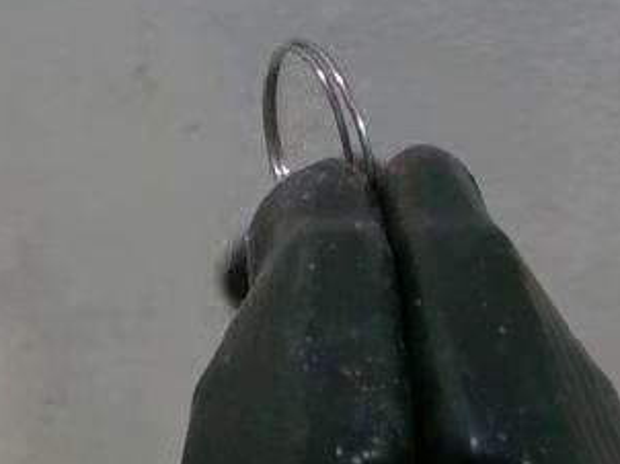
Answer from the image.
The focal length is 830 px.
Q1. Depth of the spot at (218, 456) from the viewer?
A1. 60 millimeters

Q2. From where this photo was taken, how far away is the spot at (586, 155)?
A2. 274 millimeters

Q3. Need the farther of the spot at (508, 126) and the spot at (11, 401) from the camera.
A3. the spot at (11, 401)

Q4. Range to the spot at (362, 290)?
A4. 69 millimeters

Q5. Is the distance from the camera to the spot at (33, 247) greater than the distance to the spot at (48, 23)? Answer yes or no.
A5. yes

